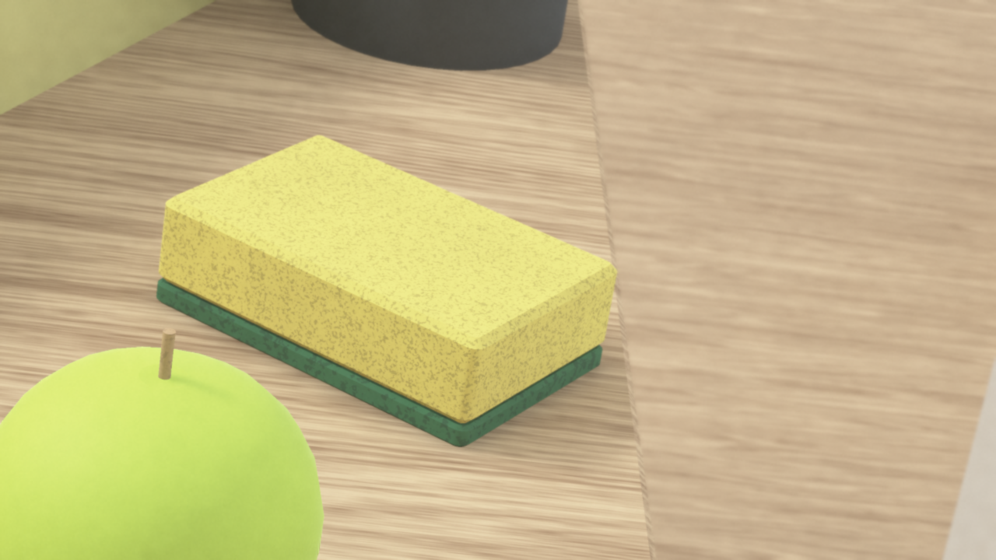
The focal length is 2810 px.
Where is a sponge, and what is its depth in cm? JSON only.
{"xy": [386, 287], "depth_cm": 66.9}
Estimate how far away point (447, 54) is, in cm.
86.4
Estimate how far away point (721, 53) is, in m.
2.901
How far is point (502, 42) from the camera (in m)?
0.869
